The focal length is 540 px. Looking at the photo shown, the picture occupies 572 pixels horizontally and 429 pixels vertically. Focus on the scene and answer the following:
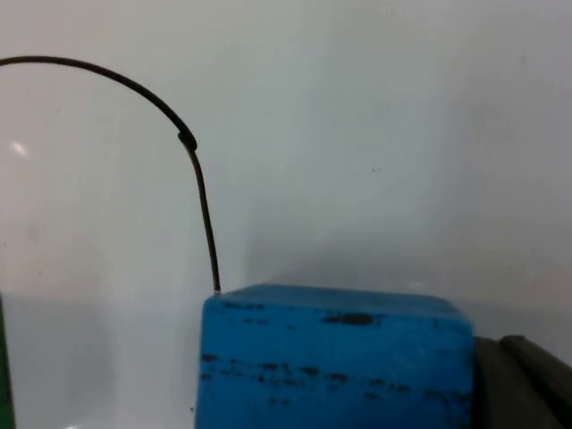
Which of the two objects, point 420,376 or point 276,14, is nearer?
point 420,376

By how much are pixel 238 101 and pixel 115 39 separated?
45 millimetres

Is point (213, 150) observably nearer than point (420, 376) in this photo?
No

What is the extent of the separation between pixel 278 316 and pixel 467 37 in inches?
3.88

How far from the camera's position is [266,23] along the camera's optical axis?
0.16 m

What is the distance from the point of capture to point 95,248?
16.6 centimetres

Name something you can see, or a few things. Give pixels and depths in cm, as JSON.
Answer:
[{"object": "blue cube", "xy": [334, 357], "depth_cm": 10.4}]

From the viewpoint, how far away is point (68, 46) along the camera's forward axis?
17.3 cm

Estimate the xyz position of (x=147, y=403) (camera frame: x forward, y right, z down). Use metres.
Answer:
(0.160, -0.040, 0.051)

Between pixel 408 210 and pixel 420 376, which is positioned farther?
pixel 408 210

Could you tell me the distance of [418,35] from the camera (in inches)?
6.07

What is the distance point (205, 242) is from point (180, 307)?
2.0 centimetres

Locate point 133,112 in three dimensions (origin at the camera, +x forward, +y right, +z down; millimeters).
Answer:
(168, -46, -36)

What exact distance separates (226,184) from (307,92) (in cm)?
3.6

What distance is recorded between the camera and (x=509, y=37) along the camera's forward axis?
0.15 metres

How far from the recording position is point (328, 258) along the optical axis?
0.505 feet

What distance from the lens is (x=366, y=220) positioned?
0.15 meters

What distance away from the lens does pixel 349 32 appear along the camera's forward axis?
158 mm
